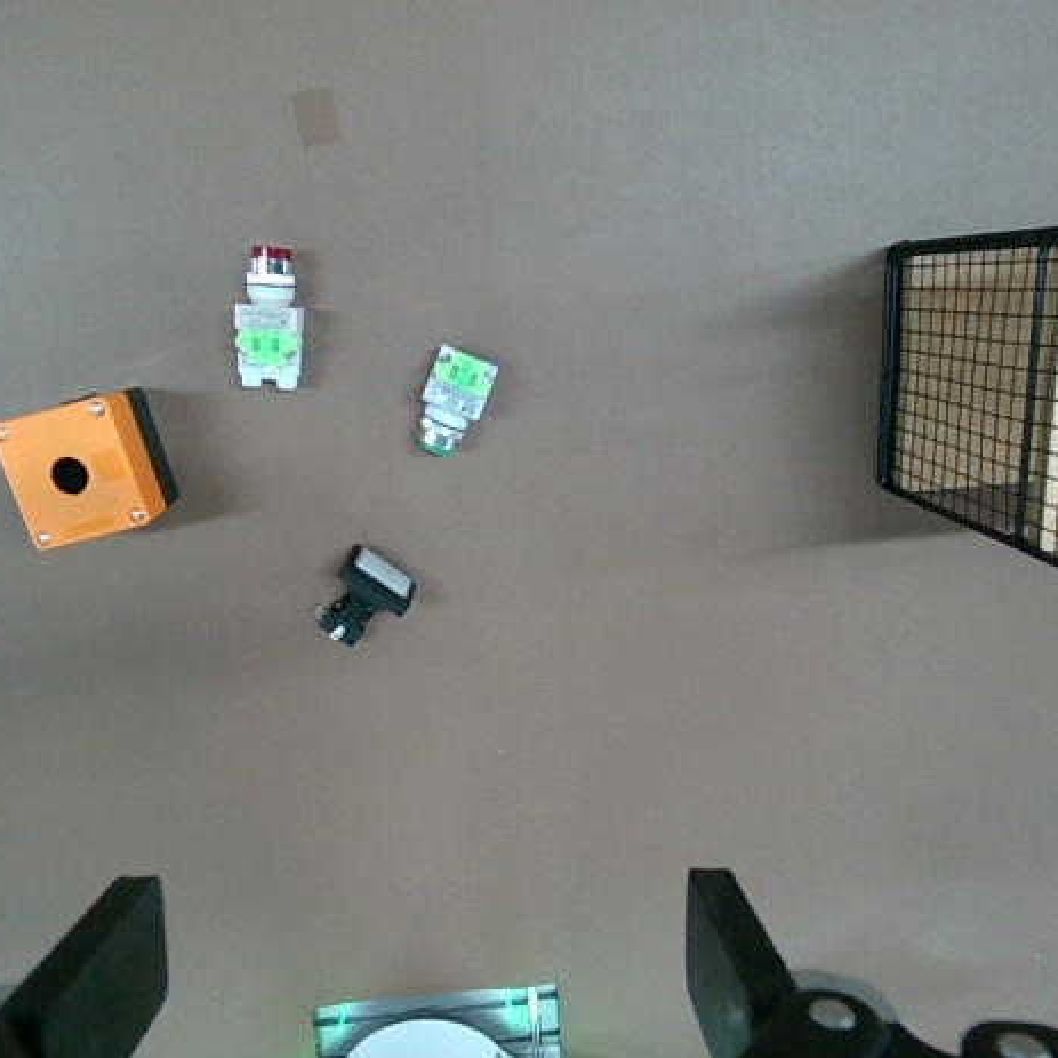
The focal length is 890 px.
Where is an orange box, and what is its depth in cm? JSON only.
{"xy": [85, 467], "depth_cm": 51.1}
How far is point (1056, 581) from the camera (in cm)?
62.6
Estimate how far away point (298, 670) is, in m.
0.620
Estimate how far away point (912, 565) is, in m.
0.618
